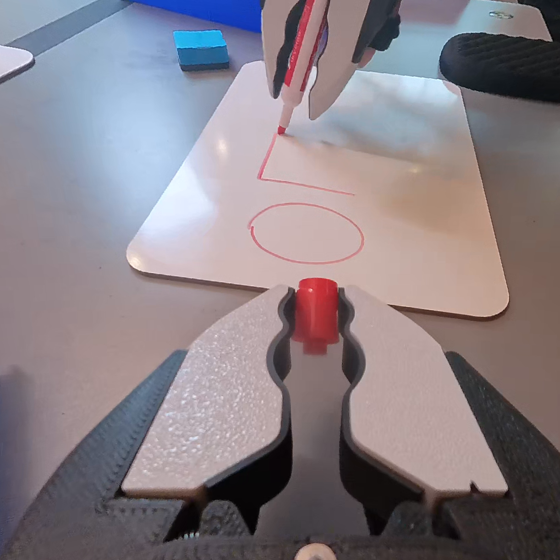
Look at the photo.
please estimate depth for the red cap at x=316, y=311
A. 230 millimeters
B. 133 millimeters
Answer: B
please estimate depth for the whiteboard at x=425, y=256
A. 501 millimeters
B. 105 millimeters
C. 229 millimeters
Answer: C
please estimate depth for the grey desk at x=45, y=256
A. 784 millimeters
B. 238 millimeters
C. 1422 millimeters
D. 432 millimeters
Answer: B
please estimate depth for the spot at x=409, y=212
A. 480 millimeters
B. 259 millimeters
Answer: B
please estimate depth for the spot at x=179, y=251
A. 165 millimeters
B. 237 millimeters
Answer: B
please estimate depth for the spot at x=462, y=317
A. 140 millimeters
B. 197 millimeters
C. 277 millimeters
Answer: B
